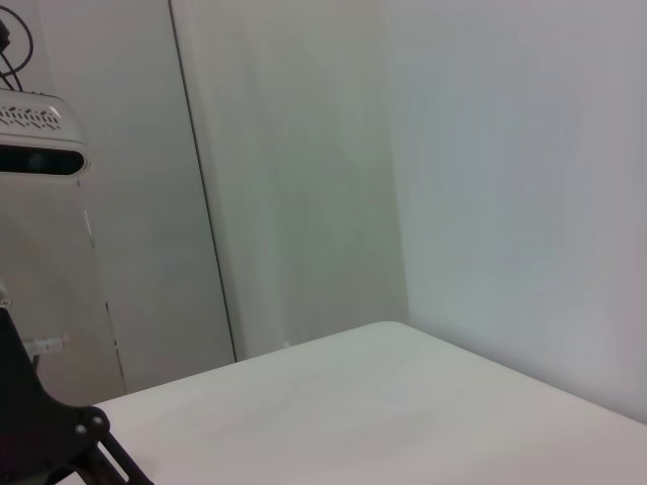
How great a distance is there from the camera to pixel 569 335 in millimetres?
561

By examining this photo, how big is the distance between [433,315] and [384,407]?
0.202 m

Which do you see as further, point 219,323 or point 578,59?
point 219,323

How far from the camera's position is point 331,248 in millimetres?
1080

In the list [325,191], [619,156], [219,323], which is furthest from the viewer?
[219,323]

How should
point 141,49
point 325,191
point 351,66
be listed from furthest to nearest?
point 141,49 > point 325,191 > point 351,66

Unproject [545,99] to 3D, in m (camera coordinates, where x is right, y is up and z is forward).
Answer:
(0.185, 0.125, 0.532)

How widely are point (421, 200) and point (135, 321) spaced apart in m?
1.418

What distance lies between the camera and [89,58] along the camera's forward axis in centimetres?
163.3

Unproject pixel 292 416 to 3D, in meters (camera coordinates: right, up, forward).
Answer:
(-0.036, -0.165, 0.587)

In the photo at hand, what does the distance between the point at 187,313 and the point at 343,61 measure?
4.067 feet

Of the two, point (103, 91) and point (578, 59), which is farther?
point (103, 91)

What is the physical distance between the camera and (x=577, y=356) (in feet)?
1.826

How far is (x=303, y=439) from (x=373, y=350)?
205 mm

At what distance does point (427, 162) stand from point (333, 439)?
33.3 centimetres

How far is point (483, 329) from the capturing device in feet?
2.198

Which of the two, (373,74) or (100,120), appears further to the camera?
(100,120)

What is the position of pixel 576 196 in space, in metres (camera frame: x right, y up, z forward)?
(0.209, 0.041, 0.523)

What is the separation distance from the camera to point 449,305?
0.721m

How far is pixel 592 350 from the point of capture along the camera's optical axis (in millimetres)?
540

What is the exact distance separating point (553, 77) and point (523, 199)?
115mm

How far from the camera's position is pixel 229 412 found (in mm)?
613

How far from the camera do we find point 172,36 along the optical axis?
1673mm
